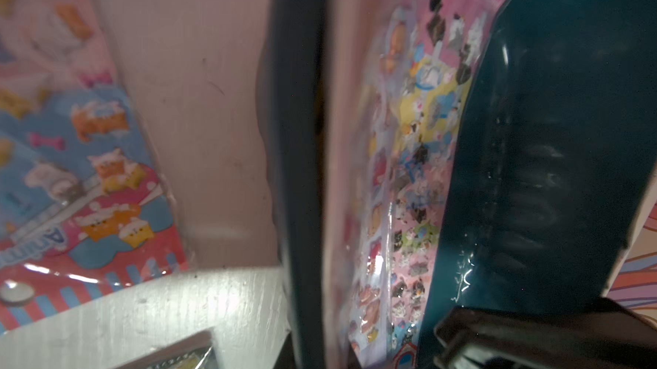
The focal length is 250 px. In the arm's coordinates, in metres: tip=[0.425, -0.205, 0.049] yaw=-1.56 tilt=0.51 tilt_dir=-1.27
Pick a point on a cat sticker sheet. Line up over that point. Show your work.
Cat sticker sheet: pixel (68, 232)
Where the gripper would land: (283, 296)
Offset right in the picture ≈ -0.068 m
Offset up in the picture ≈ 0.048 m
Picture right, in the arm's axes = (cos(yaw), sin(yaw)) = (cos(-1.56), sin(-1.56)) = (0.011, -1.000)
Picture up, in the arm's axes = (-sin(yaw), cos(yaw)) = (1.000, 0.011)
Move = offset right * picture right + offset up * picture up = -0.068 * (0.011, -1.000) + 0.048 * (1.000, 0.011) = (0.047, 0.069) m
New position = tip + move = (0.425, -0.205) + (0.047, 0.069) = (0.472, -0.136) m
Length of the move = sqrt(0.047^2 + 0.069^2) = 0.083 m
Already lined up (within 0.02 m)? 0.083 >= 0.02, so no
